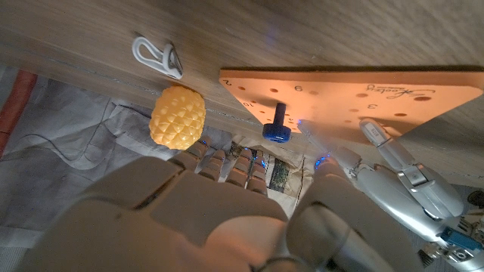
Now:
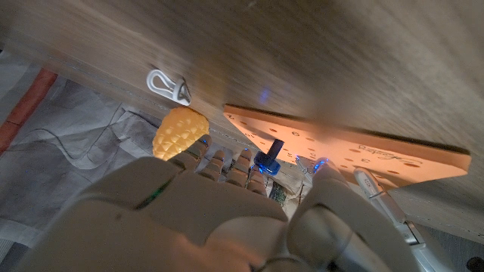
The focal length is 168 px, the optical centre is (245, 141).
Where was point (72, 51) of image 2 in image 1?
[46, 35]
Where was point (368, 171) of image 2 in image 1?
[375, 121]
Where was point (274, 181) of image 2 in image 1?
[276, 158]
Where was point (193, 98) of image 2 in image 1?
[184, 70]
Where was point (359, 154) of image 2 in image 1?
[366, 99]
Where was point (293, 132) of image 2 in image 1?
[295, 87]
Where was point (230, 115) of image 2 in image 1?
[227, 80]
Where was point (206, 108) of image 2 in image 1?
[199, 81]
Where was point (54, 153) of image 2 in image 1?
[50, 157]
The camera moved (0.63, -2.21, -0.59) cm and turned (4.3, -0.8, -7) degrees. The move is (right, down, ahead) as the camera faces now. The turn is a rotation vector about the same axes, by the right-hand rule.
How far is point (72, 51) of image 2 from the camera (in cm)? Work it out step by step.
In image 1: (46, 35)
Lens distortion: small, but non-square pixels can throw off triangulation
Depth by eye ~ 23.1 cm
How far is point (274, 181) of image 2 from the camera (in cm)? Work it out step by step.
In image 1: (276, 158)
Lens distortion: small
With the camera's turn undone = (276, 158) rotated by (-4.3, 0.8, 7) degrees = (276, 175)
Shift in y = 175 - 181 = -6 px, too small to triangulate
Depth by eye ~ 71.7 cm
